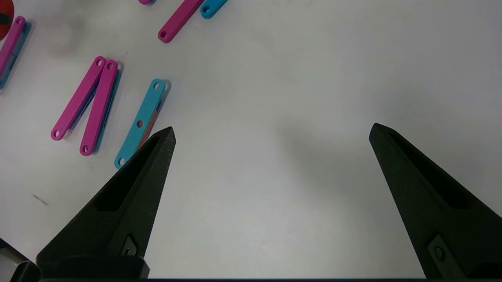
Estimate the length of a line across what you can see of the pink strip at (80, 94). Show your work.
True size ≈ 12.9 cm
Edges: (54, 139), (104, 57)
Size in the image = √((104 − 54)² + (139 − 57)²) = 96 px
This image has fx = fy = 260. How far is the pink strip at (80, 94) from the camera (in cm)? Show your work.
Depth = focal length × true size / size in the image = 260 × 12.9 / 96 = 34.9 cm
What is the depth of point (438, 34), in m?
0.244
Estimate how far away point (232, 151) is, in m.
0.280
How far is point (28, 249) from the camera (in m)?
0.338
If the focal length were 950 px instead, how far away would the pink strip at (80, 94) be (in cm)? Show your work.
Depth = focal length × true size / size in the image = 950 × 12.9 / 96 = 127.7 cm
